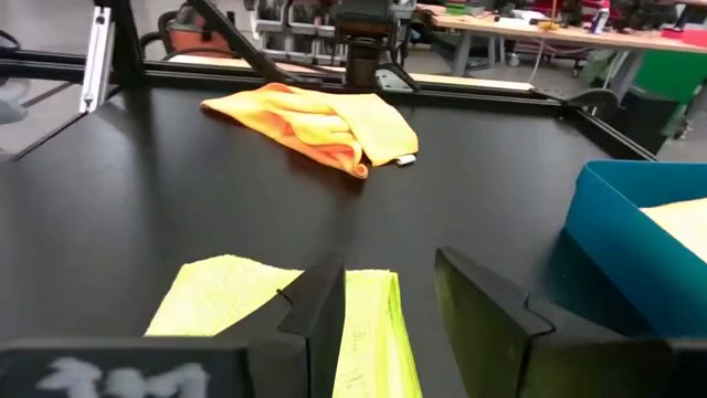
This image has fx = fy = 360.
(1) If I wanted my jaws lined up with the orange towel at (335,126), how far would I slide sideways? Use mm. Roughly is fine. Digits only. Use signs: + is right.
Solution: -35
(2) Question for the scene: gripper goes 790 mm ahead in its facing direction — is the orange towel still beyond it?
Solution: nope
